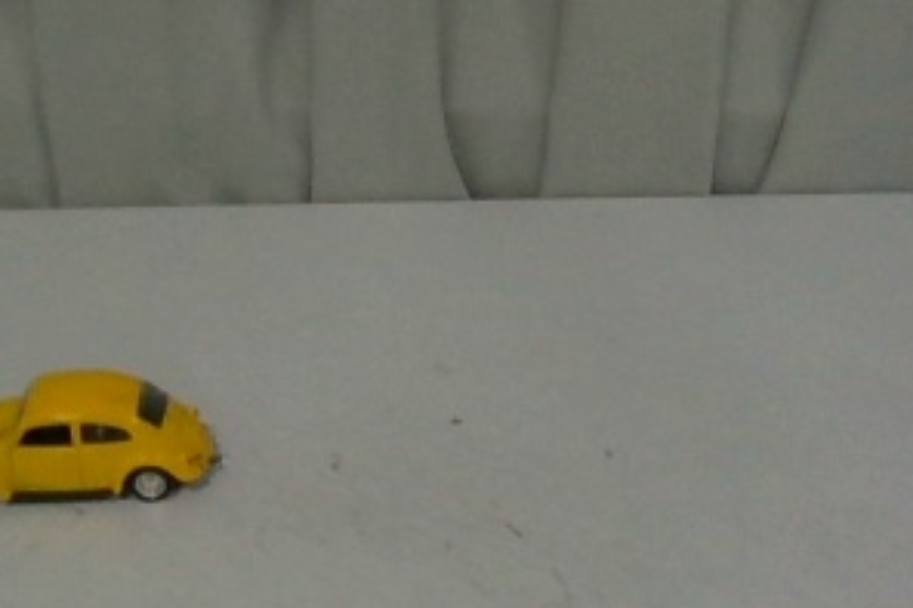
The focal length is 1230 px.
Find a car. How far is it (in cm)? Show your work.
Location: (87, 430)
Edge pixels: (73, 371), (78, 494)
Size in pixels = √((78 − 73)² + (494 − 371)²) = 123 px
Real size ≈ 4.9 cm
Distance from the camera = focal length × real size ÷ size in pixels = 1230 × 4.9 ÷ 123 = 49.0 cm
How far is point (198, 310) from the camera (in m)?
0.645
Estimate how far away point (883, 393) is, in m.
0.575
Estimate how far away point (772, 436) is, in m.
0.545
